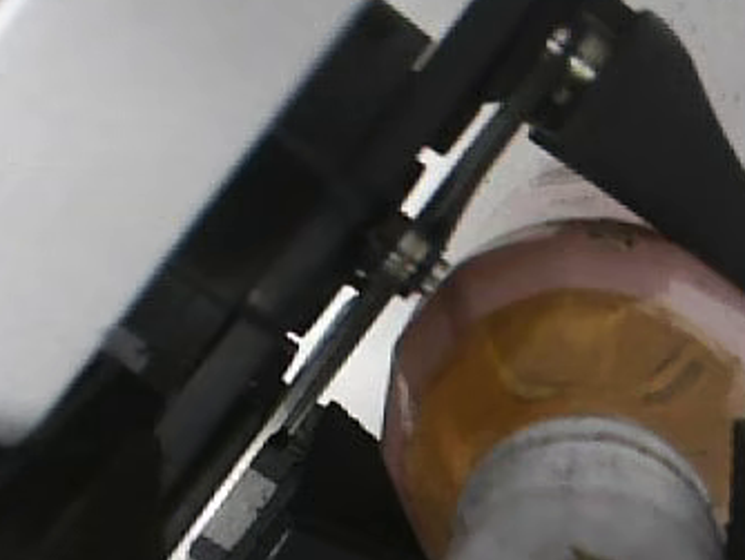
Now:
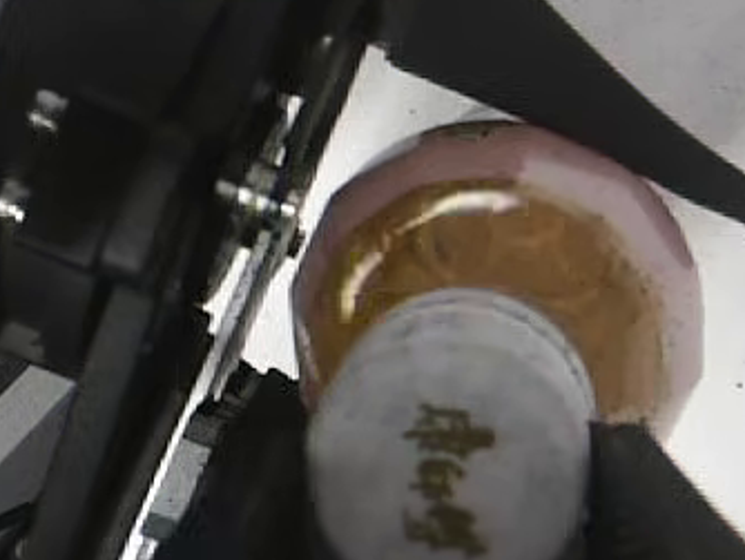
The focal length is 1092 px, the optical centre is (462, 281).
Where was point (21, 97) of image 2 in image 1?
hidden
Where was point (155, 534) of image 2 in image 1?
[202, 558]
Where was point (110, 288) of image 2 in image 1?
[234, 321]
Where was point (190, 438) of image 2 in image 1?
[259, 469]
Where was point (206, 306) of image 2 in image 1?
[298, 337]
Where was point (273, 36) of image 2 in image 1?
[452, 108]
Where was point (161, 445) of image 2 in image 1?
[226, 467]
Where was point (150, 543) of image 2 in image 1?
out of view
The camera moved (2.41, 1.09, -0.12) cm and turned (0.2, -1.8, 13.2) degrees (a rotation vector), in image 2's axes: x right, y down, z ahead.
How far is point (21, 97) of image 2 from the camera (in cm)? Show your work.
Same point in image 1: hidden, so can't triangulate
Depth by eye ~ 13.9 cm
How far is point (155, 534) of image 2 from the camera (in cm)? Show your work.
Same point in image 1: (202, 558)
Lens distortion: small
Corrected for the turn = (202, 558) rotated by (-0.2, 1.8, -13.2) degrees = (307, 608)
Parallax in x = 307 - 155 = 152 px
Pixels from centre = 307 - 462 = -155 px
Depth = (focal length * move right - pixels from centre * move ahead) / parallax = (1092 * 2.41 - (-155) * (-0.12)) / 152 = (2631.72 - 18.6) / 152 = 2613.12 / 152 = 17.2 cm
